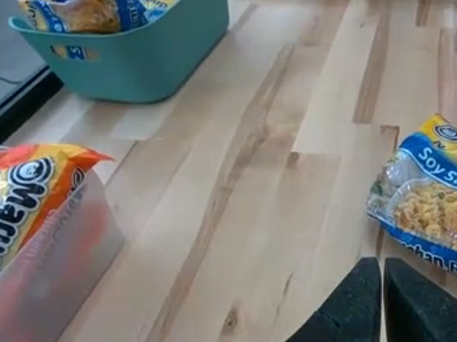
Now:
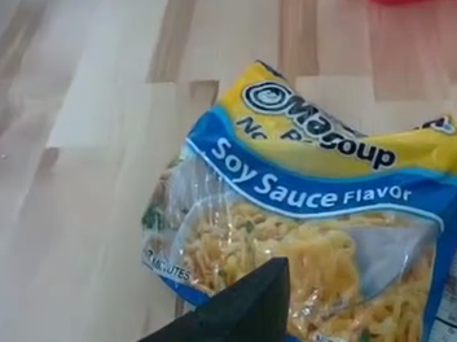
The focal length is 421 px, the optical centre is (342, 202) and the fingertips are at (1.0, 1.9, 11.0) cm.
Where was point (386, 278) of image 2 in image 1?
out of view
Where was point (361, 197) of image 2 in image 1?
out of view
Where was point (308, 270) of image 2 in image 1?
out of view
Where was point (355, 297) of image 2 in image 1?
out of view
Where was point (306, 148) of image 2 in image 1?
out of view
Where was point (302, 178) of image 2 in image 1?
out of view
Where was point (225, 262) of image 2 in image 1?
[423, 215]
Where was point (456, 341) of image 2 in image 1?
out of view
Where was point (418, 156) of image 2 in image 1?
out of view
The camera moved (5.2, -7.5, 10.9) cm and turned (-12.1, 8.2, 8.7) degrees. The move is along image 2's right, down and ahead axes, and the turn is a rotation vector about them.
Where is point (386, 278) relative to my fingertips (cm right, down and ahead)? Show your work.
In image 1: out of view, so can't triangulate
Depth by eye ~ 13.3 cm
Right of the camera = (x - centre x) * depth / focal length = (386 - 342) * 13.3 / 421 = 1.4 cm
Down from the camera = (y - centre y) * depth / focal length = (278 - 202) * 13.3 / 421 = 2.4 cm
From the fingertips = (right, down, depth) - fingertips = (1.4, 2.4, 13.3) - (1.0, 1.9, 11.0) = (0.4, 0.5, 2.3) cm
Between the fingers? no
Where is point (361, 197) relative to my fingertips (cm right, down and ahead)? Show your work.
In image 1: out of view, so can't triangulate
Depth by eye ~ 14.6 cm
Right of the camera = (x - centre x) * depth / focal length = (361 - 342) * 14.6 / 421 = 0.7 cm
Down from the camera = (y - centre y) * depth / focal length = (197 - 202) * 14.6 / 421 = -0.2 cm
From the fingertips = (right, down, depth) - fingertips = (0.7, -0.2, 14.6) - (1.0, 1.9, 11.0) = (-0.3, -2.1, 3.6) cm
Between the fingers? no
